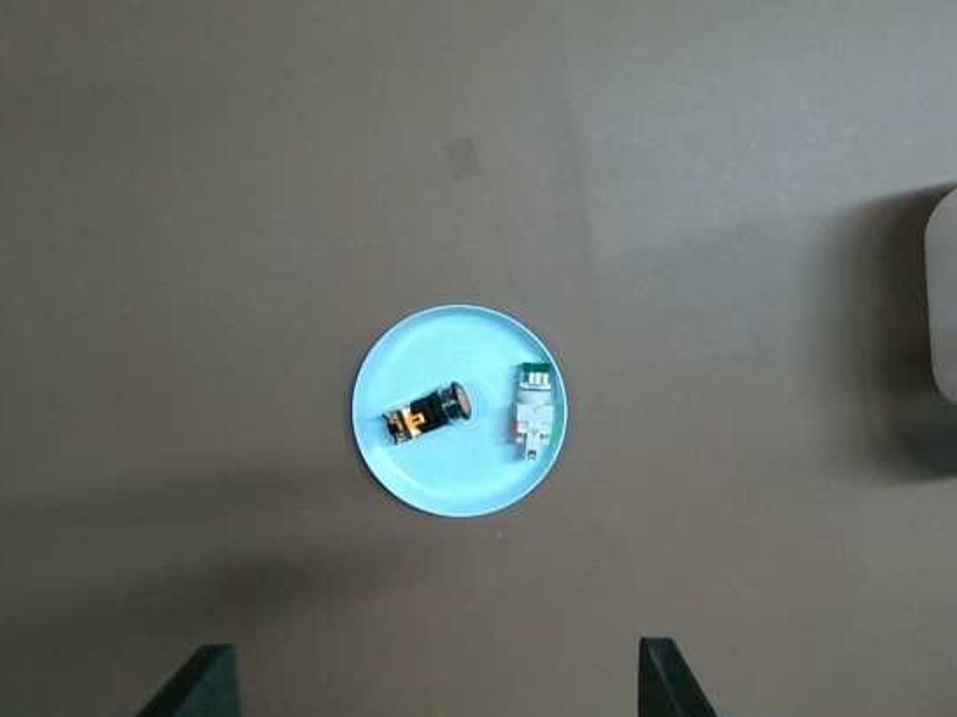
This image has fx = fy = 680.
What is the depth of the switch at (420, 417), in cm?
58.3
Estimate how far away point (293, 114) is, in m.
0.57
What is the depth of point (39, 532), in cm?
61.6
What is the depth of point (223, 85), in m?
0.56
